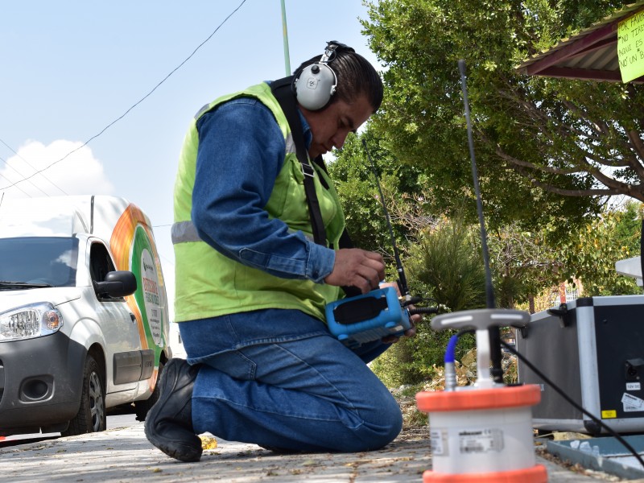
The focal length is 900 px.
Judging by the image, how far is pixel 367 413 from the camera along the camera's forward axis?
11.9 feet

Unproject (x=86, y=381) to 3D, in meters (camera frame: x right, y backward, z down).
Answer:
(-1.83, -7.00, 1.08)

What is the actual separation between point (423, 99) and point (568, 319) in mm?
9441

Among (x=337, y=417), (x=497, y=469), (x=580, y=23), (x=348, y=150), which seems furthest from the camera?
(x=348, y=150)

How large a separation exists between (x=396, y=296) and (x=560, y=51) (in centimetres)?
278

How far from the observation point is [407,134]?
13.9m

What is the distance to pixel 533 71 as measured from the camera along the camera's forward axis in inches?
243

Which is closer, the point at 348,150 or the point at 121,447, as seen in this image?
the point at 121,447

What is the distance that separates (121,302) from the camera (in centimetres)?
836

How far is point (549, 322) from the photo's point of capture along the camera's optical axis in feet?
13.8

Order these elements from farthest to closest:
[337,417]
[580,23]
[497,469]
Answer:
1. [580,23]
2. [337,417]
3. [497,469]

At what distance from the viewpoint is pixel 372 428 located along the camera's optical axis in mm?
3643

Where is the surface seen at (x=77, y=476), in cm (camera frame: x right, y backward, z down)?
(-91, -335, 87)

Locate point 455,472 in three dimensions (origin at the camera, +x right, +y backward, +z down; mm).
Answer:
(305, -2062, 527)

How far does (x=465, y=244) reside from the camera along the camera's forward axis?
1205 centimetres

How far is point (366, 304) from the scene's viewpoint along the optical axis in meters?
3.75

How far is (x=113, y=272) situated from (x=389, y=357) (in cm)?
570

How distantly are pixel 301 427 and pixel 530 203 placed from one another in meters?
10.4

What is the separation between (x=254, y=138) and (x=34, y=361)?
3703mm

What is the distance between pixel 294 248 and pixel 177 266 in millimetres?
632

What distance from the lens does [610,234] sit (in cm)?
1952

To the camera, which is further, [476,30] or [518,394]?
[476,30]

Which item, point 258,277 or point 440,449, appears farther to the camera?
point 258,277
